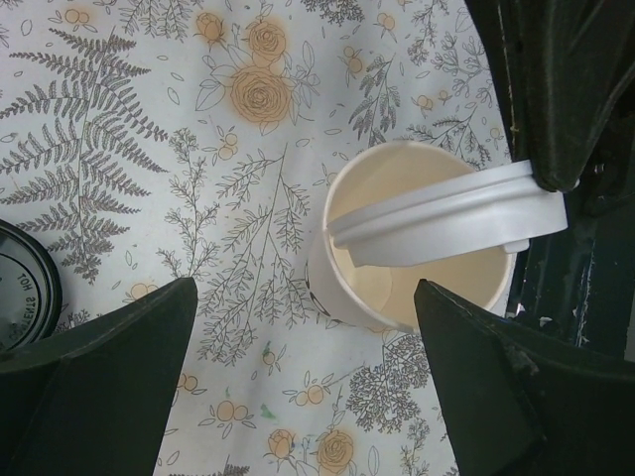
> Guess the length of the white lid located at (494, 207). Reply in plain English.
7.2 cm or so.
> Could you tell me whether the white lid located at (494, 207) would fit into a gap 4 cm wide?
yes
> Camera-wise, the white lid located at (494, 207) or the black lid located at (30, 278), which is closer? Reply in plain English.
The nearer one is the white lid.
